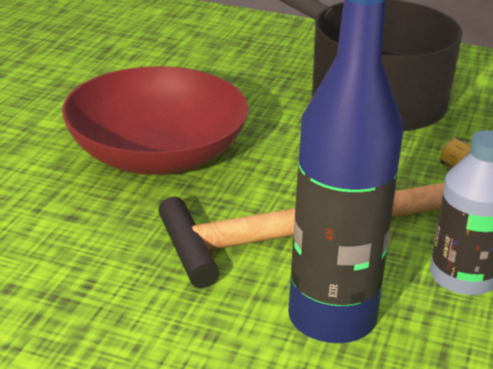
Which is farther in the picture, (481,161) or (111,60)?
(111,60)

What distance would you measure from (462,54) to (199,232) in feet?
1.865

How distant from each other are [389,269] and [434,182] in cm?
16.4

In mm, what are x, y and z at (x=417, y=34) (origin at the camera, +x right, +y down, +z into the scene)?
(212, -187, 1160)

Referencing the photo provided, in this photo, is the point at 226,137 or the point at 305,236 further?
the point at 226,137

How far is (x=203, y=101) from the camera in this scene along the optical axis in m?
1.055

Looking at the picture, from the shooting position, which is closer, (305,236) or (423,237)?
(305,236)

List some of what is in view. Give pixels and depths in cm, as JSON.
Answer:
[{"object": "bowl", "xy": [155, 118], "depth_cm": 105.7}]

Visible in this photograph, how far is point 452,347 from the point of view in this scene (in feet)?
2.503

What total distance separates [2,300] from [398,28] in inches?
24.37

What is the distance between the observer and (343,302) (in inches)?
29.14

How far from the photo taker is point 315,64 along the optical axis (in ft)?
3.596

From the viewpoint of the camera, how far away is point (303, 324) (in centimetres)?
76.7

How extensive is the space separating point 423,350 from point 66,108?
454 mm

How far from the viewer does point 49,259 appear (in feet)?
2.778

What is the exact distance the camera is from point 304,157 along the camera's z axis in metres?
0.695

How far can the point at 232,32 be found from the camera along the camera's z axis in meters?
1.291

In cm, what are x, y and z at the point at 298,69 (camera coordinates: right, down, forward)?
(6.7, -14.8, 119.8)
